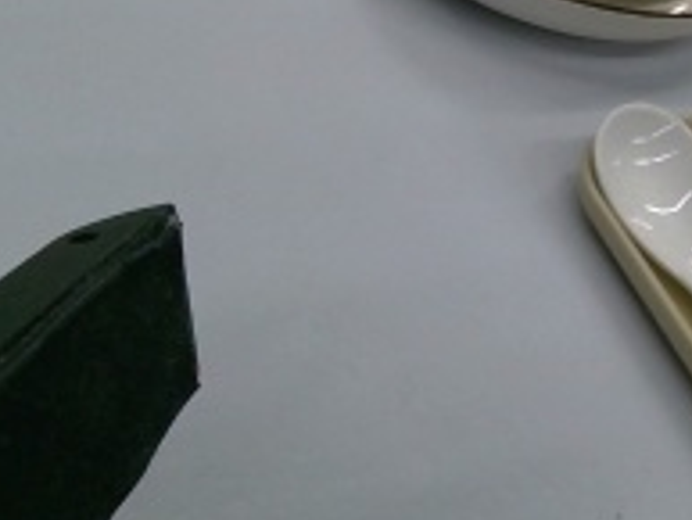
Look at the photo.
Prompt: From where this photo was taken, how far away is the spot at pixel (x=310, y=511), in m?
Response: Estimated at 0.172m.

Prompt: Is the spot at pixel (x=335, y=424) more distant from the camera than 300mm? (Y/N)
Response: N.

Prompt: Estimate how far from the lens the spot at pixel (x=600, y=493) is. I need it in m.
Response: About 0.177m.

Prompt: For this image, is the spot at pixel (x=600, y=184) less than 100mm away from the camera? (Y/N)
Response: N.

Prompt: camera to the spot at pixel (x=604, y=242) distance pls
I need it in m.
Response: Looks like 0.222m.

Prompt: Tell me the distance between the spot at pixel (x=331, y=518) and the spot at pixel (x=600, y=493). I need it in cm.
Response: Close to 6.2cm.

